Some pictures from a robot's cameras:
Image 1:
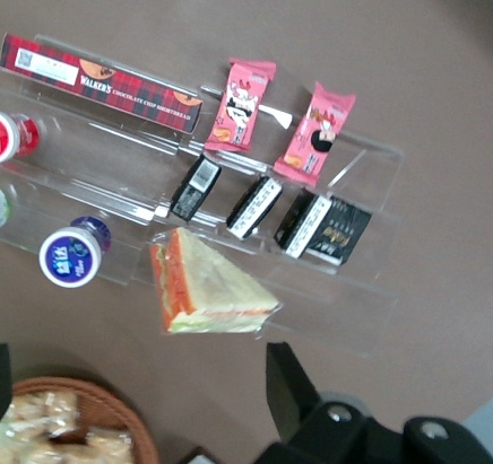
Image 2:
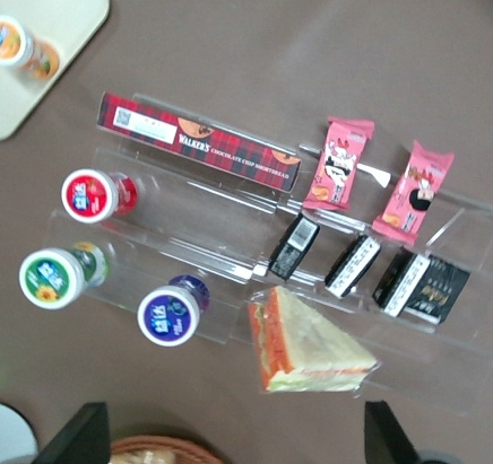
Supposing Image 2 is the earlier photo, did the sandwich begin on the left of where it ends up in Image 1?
No
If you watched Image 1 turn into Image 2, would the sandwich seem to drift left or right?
Right
